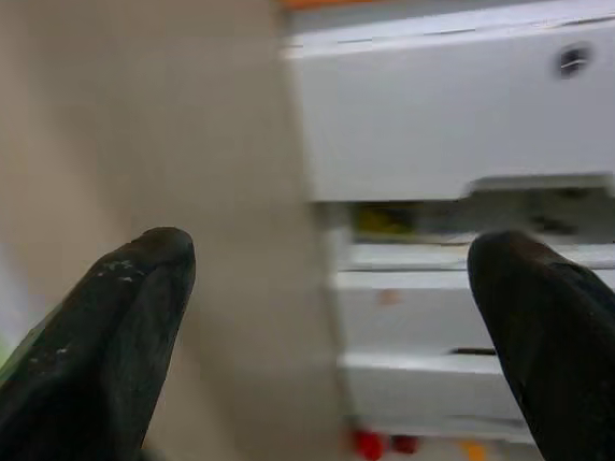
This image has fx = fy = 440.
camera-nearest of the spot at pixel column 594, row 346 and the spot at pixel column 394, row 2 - the spot at pixel column 594, row 346
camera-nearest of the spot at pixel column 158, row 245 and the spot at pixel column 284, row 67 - the spot at pixel column 158, row 245
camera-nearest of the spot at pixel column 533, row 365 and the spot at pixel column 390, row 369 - the spot at pixel column 533, row 365
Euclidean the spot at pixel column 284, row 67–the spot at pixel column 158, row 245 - 31.1 cm
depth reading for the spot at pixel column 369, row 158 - 40.7 cm
